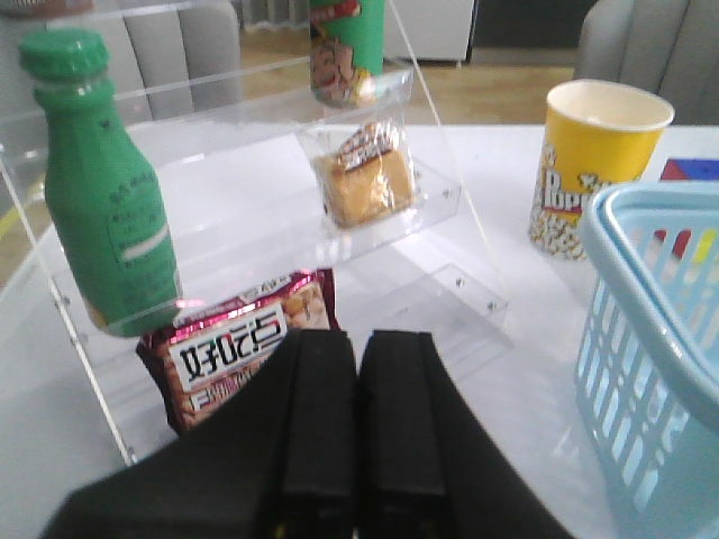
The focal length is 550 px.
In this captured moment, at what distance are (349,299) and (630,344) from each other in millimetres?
281

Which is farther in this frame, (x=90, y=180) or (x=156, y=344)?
(x=156, y=344)

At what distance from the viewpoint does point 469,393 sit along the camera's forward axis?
47.7 cm

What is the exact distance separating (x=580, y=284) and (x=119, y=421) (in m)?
0.462

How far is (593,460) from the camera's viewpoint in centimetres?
42.9

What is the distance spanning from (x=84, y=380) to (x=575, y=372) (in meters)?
0.420

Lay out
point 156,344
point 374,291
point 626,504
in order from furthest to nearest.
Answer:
point 374,291 > point 626,504 > point 156,344

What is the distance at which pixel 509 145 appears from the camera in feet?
2.763

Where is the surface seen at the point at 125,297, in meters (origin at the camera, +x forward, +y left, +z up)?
(0.363, 0.153, -0.033)

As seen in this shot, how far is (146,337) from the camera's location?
0.365 m

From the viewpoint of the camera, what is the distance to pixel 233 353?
0.374 metres

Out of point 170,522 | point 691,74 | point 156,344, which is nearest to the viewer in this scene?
point 170,522

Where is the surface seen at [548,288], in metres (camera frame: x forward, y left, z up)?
(0.587, -0.199, -0.043)

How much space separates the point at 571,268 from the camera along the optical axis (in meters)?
0.612

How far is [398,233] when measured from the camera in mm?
495

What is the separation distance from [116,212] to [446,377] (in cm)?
28.2

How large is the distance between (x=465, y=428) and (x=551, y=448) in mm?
398

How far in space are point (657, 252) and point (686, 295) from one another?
2.03 inches

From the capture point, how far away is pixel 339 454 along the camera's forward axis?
77 millimetres

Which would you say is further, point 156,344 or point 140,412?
point 140,412

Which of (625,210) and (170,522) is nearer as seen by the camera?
(170,522)

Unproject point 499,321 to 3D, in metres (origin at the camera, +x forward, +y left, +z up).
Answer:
(0.546, -0.137, -0.074)

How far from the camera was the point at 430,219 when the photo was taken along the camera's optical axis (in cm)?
51.2
